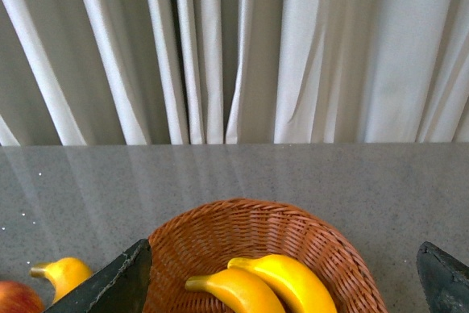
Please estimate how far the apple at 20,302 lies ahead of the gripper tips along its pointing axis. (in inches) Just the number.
4.5

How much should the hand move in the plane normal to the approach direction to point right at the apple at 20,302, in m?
left: 0.222; down: 0.171

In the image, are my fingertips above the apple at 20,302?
yes

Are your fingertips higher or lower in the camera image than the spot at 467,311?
higher

